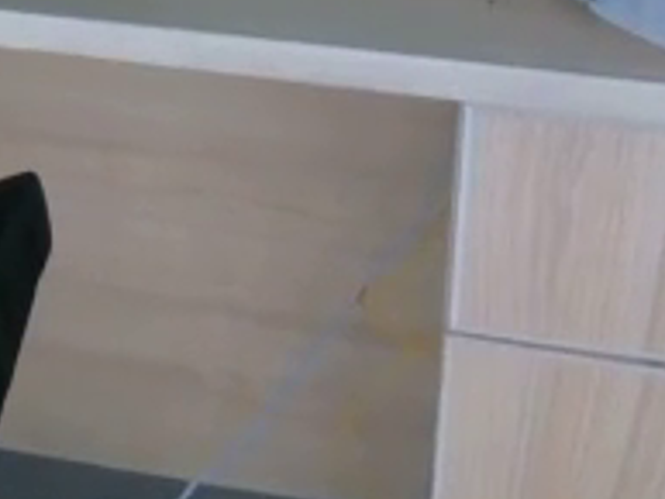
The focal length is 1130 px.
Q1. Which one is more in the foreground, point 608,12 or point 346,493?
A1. point 608,12

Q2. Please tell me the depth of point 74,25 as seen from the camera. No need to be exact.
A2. 430 mm

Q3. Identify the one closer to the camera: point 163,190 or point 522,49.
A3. point 522,49

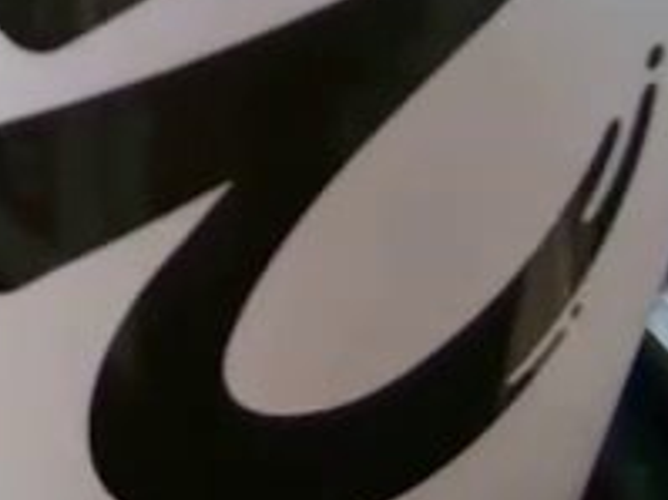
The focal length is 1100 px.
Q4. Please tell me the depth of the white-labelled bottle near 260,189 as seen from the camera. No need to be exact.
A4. 58 mm

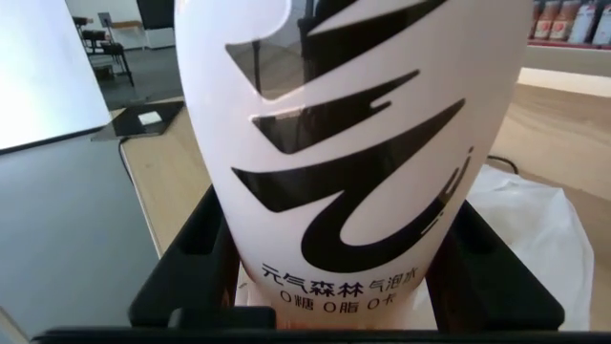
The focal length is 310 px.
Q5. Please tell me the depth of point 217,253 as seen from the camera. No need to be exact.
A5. 81 mm

